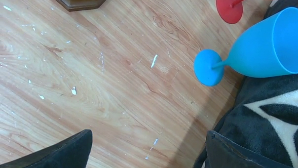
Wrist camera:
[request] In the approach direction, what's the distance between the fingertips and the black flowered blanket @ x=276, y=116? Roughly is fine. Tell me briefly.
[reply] The black flowered blanket @ x=276, y=116: 8 cm.
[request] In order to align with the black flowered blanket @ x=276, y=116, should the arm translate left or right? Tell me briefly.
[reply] Right, as far as I can tell.
